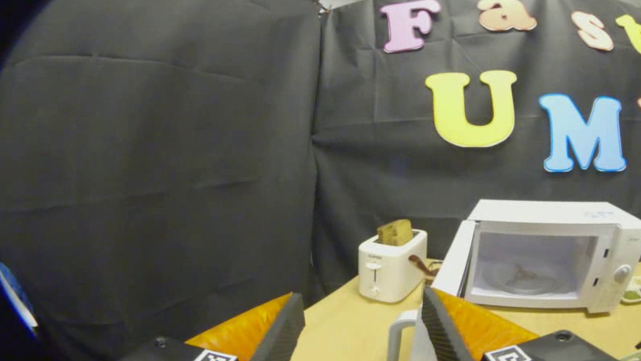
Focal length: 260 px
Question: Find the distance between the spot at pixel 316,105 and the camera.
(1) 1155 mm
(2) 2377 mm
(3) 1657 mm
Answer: (1)

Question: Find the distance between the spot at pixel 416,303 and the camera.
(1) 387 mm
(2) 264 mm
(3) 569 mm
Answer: (3)

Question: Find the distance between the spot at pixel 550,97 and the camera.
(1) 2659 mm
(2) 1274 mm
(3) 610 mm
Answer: (3)

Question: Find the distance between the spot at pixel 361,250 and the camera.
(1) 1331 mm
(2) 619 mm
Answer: (2)

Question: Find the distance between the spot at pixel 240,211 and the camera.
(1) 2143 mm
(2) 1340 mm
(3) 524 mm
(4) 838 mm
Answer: (4)

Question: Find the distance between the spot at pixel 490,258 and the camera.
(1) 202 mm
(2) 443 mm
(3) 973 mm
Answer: (2)

